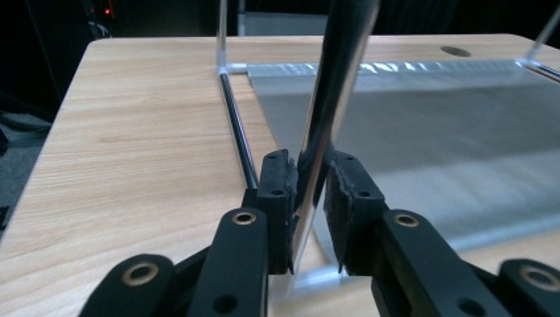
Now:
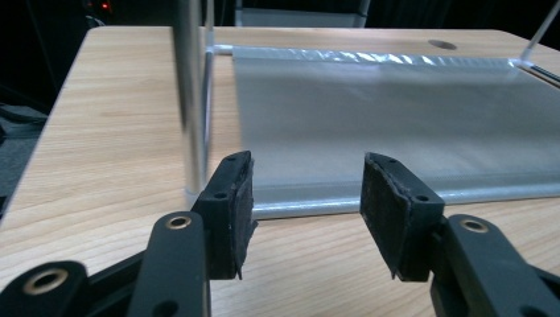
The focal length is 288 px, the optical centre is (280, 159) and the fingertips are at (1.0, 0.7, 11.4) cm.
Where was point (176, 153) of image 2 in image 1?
[181, 185]
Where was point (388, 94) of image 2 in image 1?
[409, 108]
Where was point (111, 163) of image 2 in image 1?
[110, 198]
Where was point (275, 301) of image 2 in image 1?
out of view
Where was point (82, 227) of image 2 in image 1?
[76, 281]
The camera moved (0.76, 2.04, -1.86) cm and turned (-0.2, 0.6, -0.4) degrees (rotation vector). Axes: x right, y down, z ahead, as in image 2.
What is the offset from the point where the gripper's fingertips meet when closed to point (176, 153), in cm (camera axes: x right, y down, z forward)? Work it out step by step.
Match in image 1: (181, 185)
Lens distortion: small
Corrected for the turn = (181, 185) rotated by (0.2, -0.6, 0.4) degrees = (177, 183)
Disparity in y = 183 - 153 = 30 px
Pixels from centre = 183 - 159 = 24 px
Depth = (focal length · move down - pixels from centre · move ahead) / disparity = (288 · 2.04 - 24 · (-1.86)) / 30 = (587.52 - (-44.64)) / 30 = 632.16 / 30 = 21.1 cm
Right of the camera = (x - centre x) · depth / focal length = (176 - 280) · 21.1 / 288 = -7.6 cm
Down from the camera = (y - centre y) · depth / focal length = (153 - 159) · 21.1 / 288 = -0.4 cm
Offset = (right, down, depth) - fingertips = (-7.6, -0.4, 21.1) - (1.0, 0.7, 11.4) = (-8.6, -1.1, 9.7) cm
Would closing now pinch that exact spot? no
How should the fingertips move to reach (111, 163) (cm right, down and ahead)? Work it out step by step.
Match in image 1: (110, 198)
Lens distortion: small
Corrected for the turn = (110, 198) rotated by (0.2, -0.6, 0.4) degrees = (106, 196)
Disparity in y = 196 - 163 = 33 px
Pixels from centre = 196 - 159 = 37 px
Depth = (focal length · move down - pixels from centre · move ahead) / disparity = (288 · 2.04 - 37 · (-1.86)) / 33 = (587.52 - (-68.82)) / 33 = 656.34 / 33 = 19.9 cm
Right of the camera = (x - centre x) · depth / focal length = (111 - 280) · 19.9 / 288 = -11.7 cm
Down from the camera = (y - centre y) · depth / focal length = (163 - 159) · 19.9 / 288 = 0.3 cm
Offset = (right, down, depth) - fingertips = (-11.7, 0.3, 19.9) - (1.0, 0.7, 11.4) = (-12.7, -0.4, 8.5) cm
Would closing now pinch that exact spot? no
